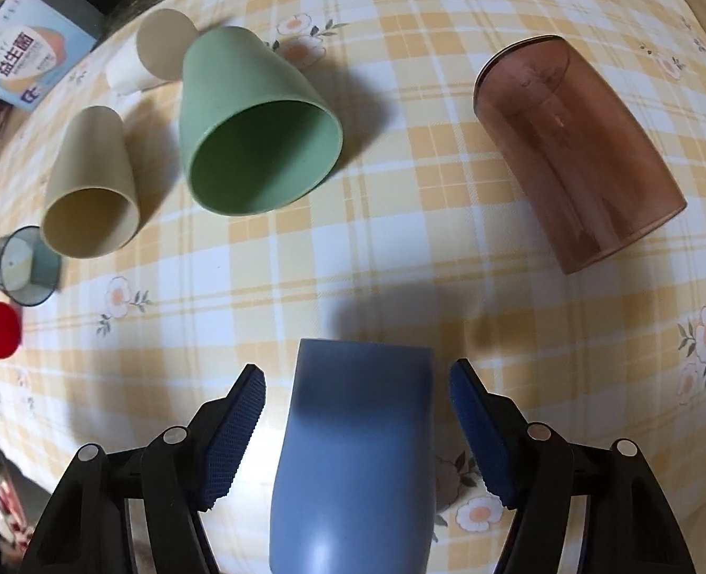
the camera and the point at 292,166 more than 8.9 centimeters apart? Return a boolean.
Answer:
True
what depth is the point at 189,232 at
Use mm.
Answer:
About 178 millimeters
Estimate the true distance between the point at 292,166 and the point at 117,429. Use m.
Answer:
About 0.227 meters
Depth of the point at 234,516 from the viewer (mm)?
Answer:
About 160 millimeters
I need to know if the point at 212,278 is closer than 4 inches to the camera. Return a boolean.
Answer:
False
